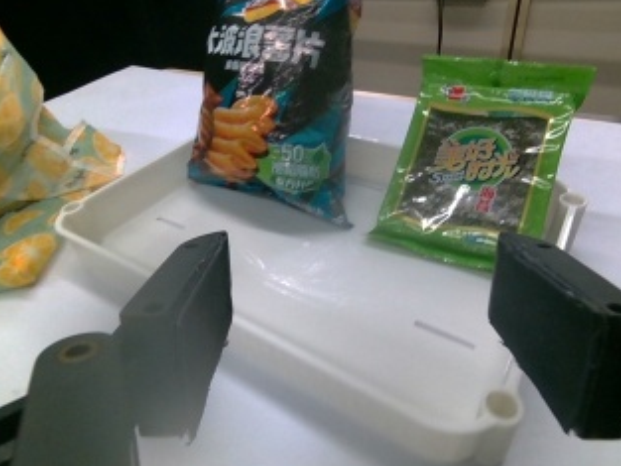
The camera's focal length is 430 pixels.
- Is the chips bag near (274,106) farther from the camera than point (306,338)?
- Yes.
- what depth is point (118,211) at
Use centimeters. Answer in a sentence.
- It's about 35.4 cm away.
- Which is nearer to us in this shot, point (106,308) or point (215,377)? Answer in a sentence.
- Point (215,377) is nearer.
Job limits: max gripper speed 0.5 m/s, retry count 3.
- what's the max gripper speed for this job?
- The max gripper speed is 0.5 m/s.
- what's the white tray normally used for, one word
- Holding
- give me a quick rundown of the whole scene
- A white tray sits on a white table, with a dark blue snack bag and a green packet in it. A yellow-and-green patterned cloth-like item is off to the left, and dark gripper fingers show in the foreground.
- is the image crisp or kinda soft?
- It's a bit soft and grainy, though the main objects are still easy to make out.
